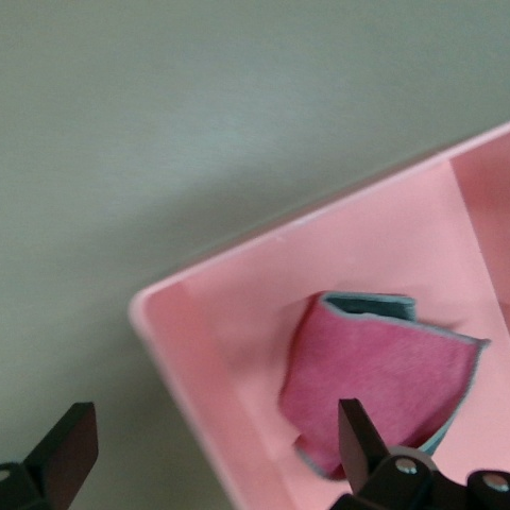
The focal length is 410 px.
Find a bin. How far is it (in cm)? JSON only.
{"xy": [223, 426], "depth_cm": 27.0}
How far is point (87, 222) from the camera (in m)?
0.31
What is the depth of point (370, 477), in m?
0.10
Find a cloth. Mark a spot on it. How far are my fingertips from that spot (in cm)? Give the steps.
Where the fingertips would meet: pixel (219, 406), depth ≈ 16.4 cm
Cloth: pixel (387, 378), depth ≈ 31.0 cm
Forward = object depth - fingertip depth = 31.0 - 16.4 = 14.6 cm
Right of the fingertips ≈ 11.7 cm
Down from the fingertips ≈ 3.3 cm
Straight-line distance = sqrt(forward^2 + right^2 + down^2) = sqrt(14.6^2 + 11.7^2 + 3.3^2) = 19.0 cm
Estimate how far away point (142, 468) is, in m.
0.35
